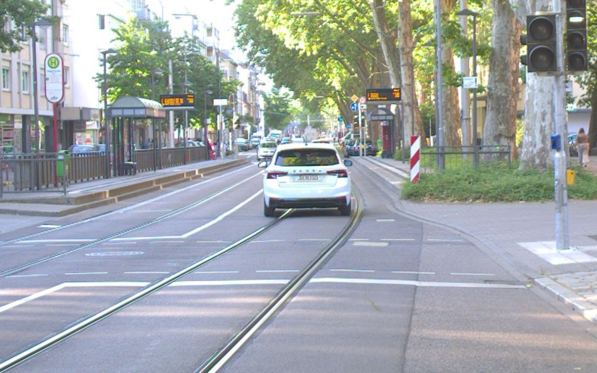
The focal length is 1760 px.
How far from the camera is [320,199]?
3344 centimetres

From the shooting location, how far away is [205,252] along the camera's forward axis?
2357 centimetres

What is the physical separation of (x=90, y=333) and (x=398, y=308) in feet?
10.1

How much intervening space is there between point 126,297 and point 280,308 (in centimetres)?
187

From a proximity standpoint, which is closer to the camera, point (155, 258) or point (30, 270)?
point (30, 270)

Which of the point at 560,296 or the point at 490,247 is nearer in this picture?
the point at 560,296

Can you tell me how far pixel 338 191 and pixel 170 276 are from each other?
537 inches

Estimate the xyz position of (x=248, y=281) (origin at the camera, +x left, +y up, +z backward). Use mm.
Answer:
(523, -1000, -18599)

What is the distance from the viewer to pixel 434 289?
1792cm

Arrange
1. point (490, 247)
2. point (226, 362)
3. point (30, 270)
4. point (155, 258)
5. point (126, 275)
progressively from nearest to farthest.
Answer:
1. point (226, 362)
2. point (126, 275)
3. point (30, 270)
4. point (155, 258)
5. point (490, 247)

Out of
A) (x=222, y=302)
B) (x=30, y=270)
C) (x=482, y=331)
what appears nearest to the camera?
(x=482, y=331)

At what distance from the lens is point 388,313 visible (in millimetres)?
15189

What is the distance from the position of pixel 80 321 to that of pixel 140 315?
1.97 feet

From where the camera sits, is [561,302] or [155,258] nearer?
[561,302]

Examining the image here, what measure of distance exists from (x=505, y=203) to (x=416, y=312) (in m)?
20.4

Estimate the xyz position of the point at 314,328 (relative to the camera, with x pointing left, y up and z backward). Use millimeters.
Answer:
(-132, -1135, -14136)

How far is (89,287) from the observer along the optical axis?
59.9 ft

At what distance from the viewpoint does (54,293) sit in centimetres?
1753

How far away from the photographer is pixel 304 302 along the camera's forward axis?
53.2 ft

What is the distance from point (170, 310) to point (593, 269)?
252 inches

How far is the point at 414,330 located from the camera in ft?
45.6

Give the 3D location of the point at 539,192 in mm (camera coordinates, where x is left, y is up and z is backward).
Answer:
(-4973, -111, -36145)

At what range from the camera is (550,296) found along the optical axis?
17.5m
